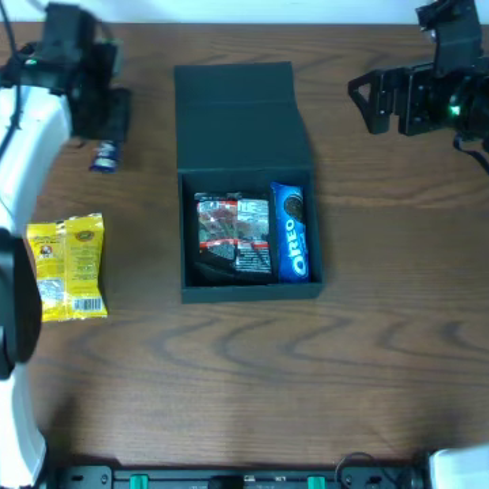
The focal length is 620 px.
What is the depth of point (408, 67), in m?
0.615
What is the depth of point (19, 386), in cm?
60.8
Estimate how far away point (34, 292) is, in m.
0.543
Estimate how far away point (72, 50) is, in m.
0.671
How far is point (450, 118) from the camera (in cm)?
59.8
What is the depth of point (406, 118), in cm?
61.9
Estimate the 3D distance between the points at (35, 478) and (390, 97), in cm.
55.1
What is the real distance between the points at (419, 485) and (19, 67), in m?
0.620
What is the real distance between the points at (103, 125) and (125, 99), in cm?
4.3
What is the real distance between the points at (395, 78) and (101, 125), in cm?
36.5
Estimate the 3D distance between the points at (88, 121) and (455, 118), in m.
0.410
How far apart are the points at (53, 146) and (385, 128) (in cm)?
33.8
